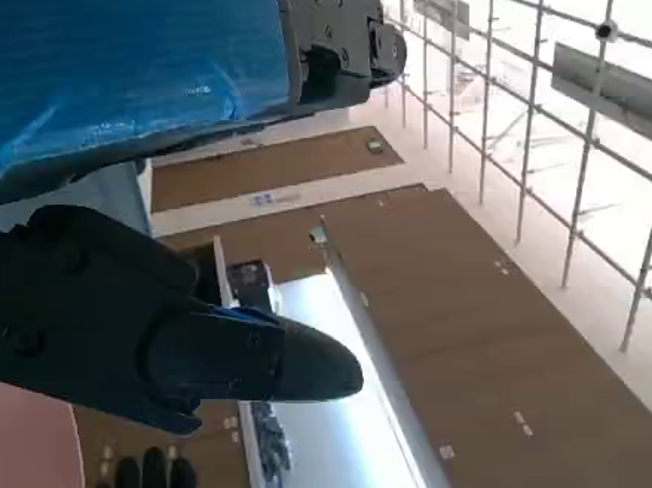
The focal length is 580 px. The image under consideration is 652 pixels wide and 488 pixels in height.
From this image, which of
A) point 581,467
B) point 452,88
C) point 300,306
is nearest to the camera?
point 581,467

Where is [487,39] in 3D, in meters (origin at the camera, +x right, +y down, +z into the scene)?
(1.180, -1.497, 4.275)

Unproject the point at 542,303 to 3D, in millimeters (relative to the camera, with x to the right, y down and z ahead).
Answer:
(1151, 316, 3131)

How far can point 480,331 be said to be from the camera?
9.776 ft

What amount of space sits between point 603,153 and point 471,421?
188.4 centimetres

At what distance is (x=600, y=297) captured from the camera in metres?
3.415

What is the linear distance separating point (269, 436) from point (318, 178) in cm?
233.6

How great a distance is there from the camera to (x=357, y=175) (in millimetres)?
4555

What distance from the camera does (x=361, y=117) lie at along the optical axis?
5411mm

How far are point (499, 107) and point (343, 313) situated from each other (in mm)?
2120

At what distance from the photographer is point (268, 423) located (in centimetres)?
273.4

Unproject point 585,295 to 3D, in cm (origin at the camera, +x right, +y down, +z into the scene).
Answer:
(151.2, 30.3, 343.2)

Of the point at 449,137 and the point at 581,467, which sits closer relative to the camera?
the point at 581,467

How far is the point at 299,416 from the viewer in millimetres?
2840

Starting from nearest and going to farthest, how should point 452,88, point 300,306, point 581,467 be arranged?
1. point 581,467
2. point 300,306
3. point 452,88

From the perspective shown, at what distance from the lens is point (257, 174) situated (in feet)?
15.089

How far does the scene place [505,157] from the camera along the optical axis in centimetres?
432.9

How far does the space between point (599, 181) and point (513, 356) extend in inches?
54.63

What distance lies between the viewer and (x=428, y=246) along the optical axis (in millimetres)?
3569

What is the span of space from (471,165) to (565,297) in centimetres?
151.8

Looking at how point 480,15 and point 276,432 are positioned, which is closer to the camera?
point 276,432

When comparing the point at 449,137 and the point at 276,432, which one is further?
the point at 449,137

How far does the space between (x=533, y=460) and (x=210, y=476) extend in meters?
1.323
